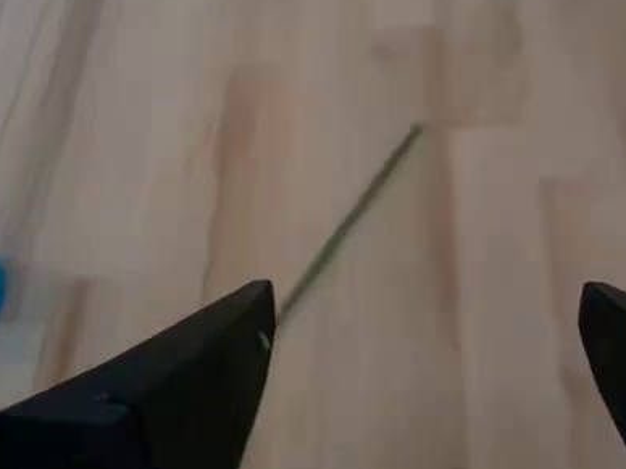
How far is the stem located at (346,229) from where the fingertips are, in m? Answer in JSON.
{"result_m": 0.180}
